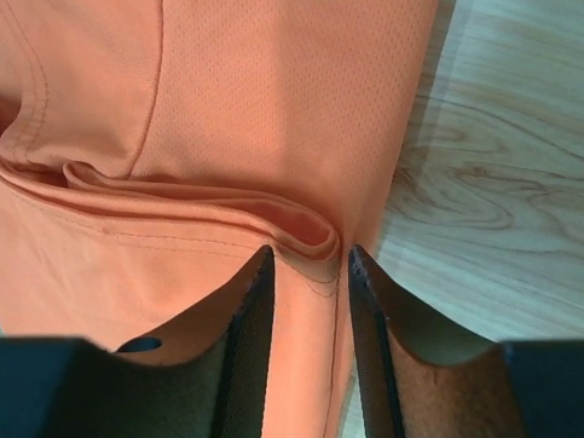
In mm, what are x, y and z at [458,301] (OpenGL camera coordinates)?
(56, -28, -155)

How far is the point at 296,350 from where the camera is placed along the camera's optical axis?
18.1 centimetres

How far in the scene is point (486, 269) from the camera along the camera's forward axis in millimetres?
143

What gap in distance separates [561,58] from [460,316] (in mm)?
89

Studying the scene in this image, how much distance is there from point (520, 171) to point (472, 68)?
0.101ft

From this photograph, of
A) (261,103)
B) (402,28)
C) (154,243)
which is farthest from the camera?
(154,243)

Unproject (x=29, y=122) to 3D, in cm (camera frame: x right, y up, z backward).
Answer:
(-10.2, 3.8, -18.5)

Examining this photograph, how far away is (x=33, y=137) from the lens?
0.592ft

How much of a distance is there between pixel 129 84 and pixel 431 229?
0.355 feet

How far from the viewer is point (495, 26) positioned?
10.7 cm

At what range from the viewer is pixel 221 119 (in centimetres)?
14.5

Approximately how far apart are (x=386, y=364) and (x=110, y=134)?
0.14 m

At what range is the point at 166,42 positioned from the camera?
137mm

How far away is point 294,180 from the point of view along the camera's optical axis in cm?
14.7

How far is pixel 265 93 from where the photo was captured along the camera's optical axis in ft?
0.44

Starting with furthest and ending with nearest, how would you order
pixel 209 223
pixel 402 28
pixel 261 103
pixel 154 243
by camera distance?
pixel 154 243
pixel 209 223
pixel 261 103
pixel 402 28

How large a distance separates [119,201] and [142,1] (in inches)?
2.71

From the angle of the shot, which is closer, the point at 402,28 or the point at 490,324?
the point at 402,28

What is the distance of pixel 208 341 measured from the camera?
0.08m

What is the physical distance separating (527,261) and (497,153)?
0.118 ft

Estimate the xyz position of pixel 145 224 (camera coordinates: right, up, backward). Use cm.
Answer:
(-5.3, -0.2, -17.4)

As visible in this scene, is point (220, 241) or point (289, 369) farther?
point (289, 369)

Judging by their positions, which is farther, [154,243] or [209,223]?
[154,243]
